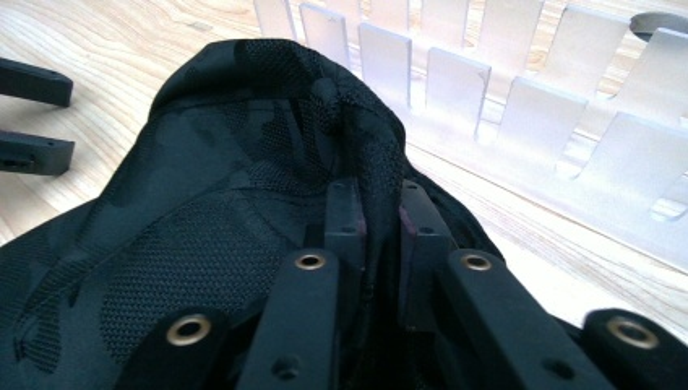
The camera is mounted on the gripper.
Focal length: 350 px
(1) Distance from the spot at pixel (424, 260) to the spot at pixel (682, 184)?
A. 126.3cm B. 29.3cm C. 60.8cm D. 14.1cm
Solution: D
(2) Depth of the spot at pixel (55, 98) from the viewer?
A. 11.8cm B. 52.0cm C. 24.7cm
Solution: C
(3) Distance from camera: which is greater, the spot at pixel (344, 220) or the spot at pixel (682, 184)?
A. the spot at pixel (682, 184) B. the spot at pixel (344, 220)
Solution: A
